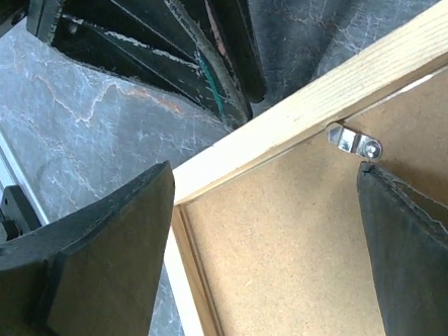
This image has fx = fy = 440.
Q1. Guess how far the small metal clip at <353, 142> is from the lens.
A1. Roughly 6.2 inches.

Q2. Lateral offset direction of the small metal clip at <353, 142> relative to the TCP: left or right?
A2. Right.

